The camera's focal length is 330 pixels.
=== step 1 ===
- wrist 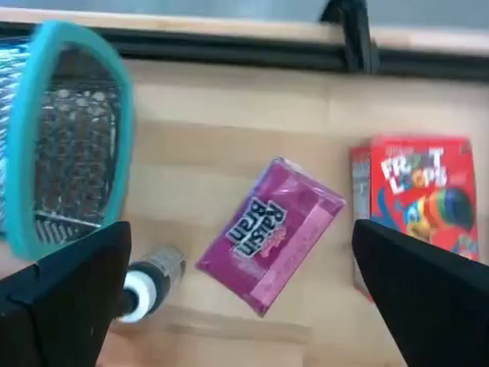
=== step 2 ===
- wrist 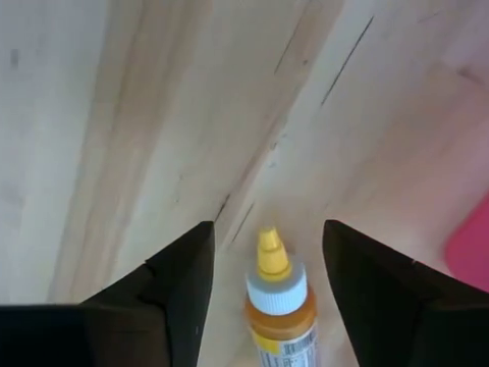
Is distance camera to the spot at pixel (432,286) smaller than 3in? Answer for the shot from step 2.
yes
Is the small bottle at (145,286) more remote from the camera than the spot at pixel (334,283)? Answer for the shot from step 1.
no
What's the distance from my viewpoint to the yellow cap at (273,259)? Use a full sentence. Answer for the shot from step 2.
The image puts the yellow cap at (273,259) at a depth of 5.5in.
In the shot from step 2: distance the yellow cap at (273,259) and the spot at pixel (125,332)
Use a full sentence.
The distance of the yellow cap at (273,259) from the spot at pixel (125,332) is about 4.0in.
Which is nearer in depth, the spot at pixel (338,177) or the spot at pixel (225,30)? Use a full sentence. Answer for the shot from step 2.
Of the spot at pixel (225,30) and the spot at pixel (338,177), the one nearer the lens is the spot at pixel (225,30).
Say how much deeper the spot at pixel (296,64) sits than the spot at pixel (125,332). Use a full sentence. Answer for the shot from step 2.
From the camera, the spot at pixel (296,64) is more distant than the spot at pixel (125,332) by 3.1in.
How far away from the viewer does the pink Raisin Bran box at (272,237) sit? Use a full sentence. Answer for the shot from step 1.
The pink Raisin Bran box at (272,237) sits 6.4in from the camera.
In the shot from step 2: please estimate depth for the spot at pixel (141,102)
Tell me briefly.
The camera depth at the spot at pixel (141,102) is 4.9in.
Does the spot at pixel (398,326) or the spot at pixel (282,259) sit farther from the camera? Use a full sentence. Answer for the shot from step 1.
For the spot at pixel (398,326) versus the spot at pixel (282,259), the deeper object is the spot at pixel (282,259).
